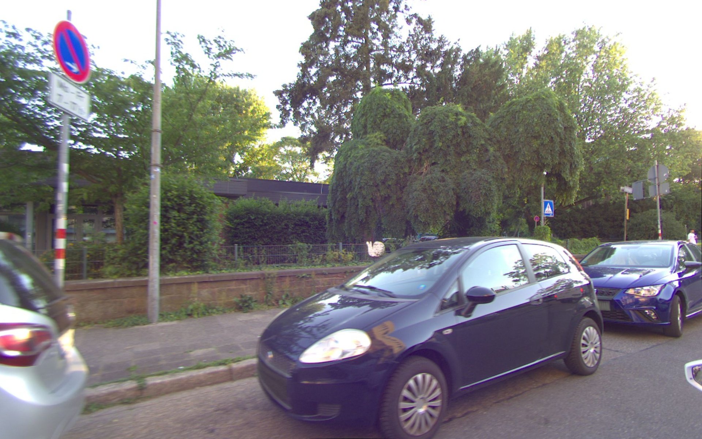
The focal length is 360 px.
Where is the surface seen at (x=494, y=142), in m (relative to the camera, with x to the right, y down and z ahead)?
(4.30, -2.32, 10.95)

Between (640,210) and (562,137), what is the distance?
21.6 meters

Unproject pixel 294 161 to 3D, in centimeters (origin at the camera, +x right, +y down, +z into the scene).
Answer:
(-657, -650, 3995)

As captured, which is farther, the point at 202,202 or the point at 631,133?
the point at 631,133

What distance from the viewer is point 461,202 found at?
34.0 feet

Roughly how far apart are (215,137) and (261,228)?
16.9 ft

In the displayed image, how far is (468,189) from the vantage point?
10.1 meters

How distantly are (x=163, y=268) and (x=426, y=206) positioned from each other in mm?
6798

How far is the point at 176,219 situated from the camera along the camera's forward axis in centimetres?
687

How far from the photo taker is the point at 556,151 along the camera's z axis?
11000 millimetres

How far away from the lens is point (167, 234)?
6.76 metres

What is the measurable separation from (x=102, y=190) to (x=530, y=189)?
1225 inches

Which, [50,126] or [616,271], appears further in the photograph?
[50,126]

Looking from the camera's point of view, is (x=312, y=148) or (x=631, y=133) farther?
(x=631, y=133)

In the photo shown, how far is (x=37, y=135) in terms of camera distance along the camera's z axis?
26.6ft

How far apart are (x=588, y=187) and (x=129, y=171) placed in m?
37.0

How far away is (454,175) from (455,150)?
746mm

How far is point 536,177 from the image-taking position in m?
10.5

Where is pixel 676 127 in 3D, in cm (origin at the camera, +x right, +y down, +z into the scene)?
(2600, -728, 2895)

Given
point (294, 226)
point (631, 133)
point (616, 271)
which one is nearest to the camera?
point (616, 271)

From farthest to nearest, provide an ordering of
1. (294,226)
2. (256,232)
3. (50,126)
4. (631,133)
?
(631,133) > (294,226) > (256,232) > (50,126)

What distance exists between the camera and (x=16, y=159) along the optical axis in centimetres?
876

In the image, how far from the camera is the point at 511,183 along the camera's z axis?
38.7ft
